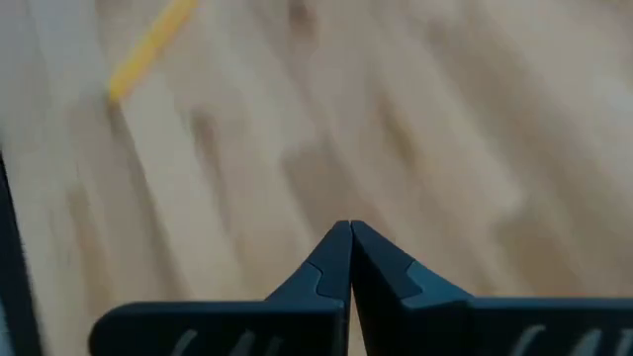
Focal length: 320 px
**How far off is point column 170, row 120 from whoever took this picture (cm)? Digits only.**
23.7

**What's the spatial distance between point column 554, row 136 and point column 441, row 316 (cm)? Digits only.**
22.3

**What depth would a depth sensor at the camera report for point column 150, row 293 (cm)? Digits only.**
20.6

**Work out which of point column 200, row 17 and point column 488, row 222 is closer to the camera.**
point column 488, row 222

**Next, the distance between point column 150, row 293 and point column 200, row 17. (in cm) Digits only.**
21.3

**Straight-line distance, point column 170, row 120 to point column 452, row 189 (cm)? Digits only.**
20.6

**In terms of distance from the camera, by what margin does point column 452, row 189 exceed point column 441, row 316 (cm)? Digits only.**
16.5

**If I'm looking through this camera, how far away is point column 554, row 136 (cm)? Digits only.**
21.0

